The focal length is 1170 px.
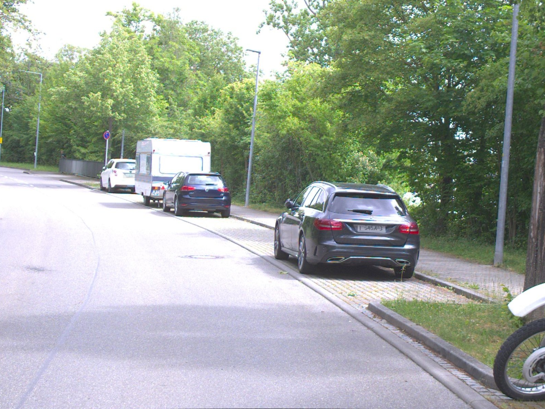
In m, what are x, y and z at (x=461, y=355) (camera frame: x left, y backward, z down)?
(-1.59, -9.83, 1.26)

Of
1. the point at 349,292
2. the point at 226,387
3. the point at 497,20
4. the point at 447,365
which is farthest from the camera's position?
the point at 497,20

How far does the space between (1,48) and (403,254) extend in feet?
45.2

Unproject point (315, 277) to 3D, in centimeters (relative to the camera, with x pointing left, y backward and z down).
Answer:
(-67, -1785, 111)

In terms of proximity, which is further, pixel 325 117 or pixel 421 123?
pixel 325 117

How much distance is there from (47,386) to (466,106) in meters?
17.9

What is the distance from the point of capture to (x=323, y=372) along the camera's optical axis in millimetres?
9397

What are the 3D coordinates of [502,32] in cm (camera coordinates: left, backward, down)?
(-485, -2467, -360)

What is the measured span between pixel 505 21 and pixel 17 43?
1345cm

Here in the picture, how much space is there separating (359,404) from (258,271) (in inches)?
431

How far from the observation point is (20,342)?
426 inches

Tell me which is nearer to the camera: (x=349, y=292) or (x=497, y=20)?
(x=349, y=292)

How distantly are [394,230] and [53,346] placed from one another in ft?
25.8

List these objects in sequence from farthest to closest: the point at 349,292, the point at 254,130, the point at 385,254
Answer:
the point at 254,130, the point at 385,254, the point at 349,292

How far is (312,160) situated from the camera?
41.4 metres

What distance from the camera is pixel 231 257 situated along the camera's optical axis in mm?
21995

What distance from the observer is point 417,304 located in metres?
13.6

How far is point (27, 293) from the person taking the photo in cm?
1497

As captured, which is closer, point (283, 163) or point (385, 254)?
point (385, 254)

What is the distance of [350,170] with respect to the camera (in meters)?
36.4

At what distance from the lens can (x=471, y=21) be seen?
80.9ft

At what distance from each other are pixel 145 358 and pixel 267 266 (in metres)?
10.1

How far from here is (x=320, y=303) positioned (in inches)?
576
